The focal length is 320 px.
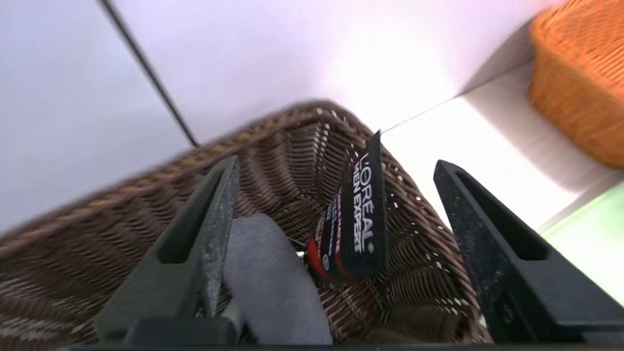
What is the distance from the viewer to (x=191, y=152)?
8.71 inches

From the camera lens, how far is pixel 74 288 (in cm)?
24.0

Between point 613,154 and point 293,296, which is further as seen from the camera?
point 613,154

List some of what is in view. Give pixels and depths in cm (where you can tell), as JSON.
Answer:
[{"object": "rolled grey cloth", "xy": [273, 273], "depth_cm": 21.4}, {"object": "black squeeze tube", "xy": [358, 224]}]

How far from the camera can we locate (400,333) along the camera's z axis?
0.726 ft

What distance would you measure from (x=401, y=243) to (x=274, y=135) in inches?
4.80

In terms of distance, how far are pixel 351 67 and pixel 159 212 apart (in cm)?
18.3

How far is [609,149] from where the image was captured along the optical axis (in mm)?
300

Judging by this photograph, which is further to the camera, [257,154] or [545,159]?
[545,159]

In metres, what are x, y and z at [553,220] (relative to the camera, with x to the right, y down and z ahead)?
(0.233, 0.041, 0.299)

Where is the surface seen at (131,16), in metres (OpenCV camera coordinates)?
(-0.084, -0.075, 0.145)

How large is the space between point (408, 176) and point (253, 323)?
0.480 ft

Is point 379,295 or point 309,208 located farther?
point 309,208

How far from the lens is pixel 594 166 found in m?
0.326

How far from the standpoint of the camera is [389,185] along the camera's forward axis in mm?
221

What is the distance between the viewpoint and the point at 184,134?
0.213 m

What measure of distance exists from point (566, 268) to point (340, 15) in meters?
0.183

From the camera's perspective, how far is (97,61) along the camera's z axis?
152 millimetres
